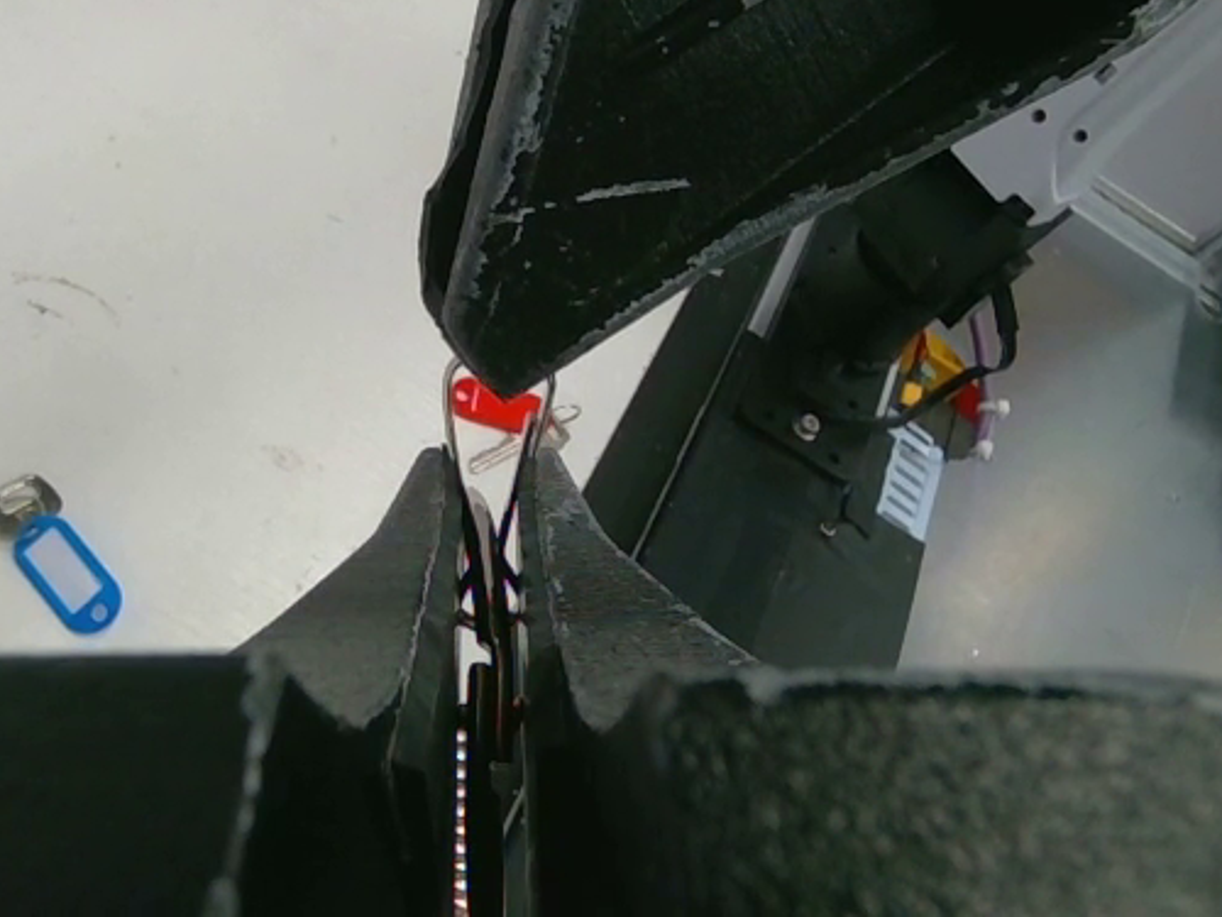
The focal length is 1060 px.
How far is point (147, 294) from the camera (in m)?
0.458
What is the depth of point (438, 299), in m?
0.123
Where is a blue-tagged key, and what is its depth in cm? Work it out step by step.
Position in the image: (64, 573)
Endpoints: (9, 485), (101, 626)
Size in the image = sqrt((101 - 9)**2 + (626 - 485)**2) = 168 px
Real size ~ 6.4 cm
Distance from the camera = focal length * real size / size in the image = 1060 * 6.4 / 168 = 40.4 cm
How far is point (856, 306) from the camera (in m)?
0.554
